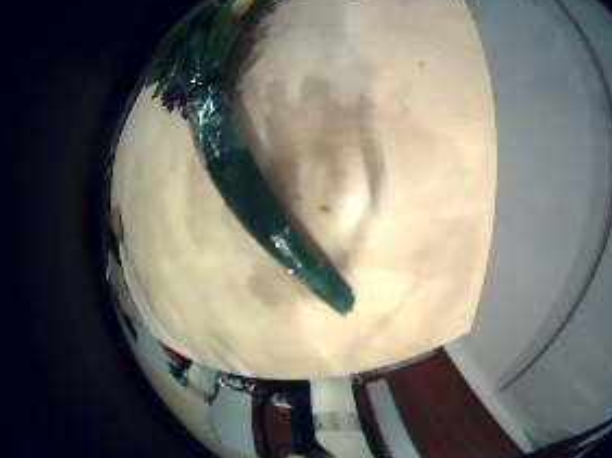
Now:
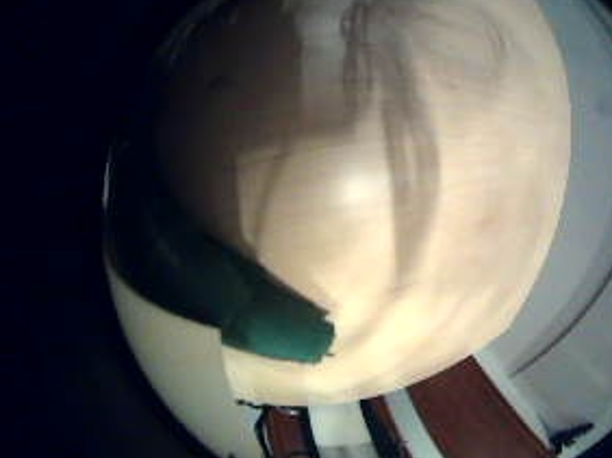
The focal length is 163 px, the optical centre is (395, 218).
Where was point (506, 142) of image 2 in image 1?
[429, 221]
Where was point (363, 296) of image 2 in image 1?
[366, 278]
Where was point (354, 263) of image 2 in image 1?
[365, 265]
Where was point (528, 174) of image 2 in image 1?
[447, 231]
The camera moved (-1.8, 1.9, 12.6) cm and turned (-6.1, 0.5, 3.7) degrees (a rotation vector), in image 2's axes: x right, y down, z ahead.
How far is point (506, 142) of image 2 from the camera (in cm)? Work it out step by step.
Same point in image 1: (429, 221)
Lens distortion: too large to triangulate
Estimated depth: about 6.8 cm
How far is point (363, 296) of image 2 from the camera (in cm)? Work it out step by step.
Same point in image 1: (366, 278)
Lens distortion: small
Corrected for the turn = (366, 278) rotated by (6.1, -0.5, -3.7) degrees = (369, 261)
Parallax in y = 261 - 296 = -35 px
Pixels from centre = 261 - 218 = 43 px
Depth = (focal length * move down - pixels from centre * move ahead) / parallax = (163 * 1.9 - 43 * 12.6) / (-35) = (309.7 - 541.8) / (-35) = -232.1 / (-35) = 6.6 cm
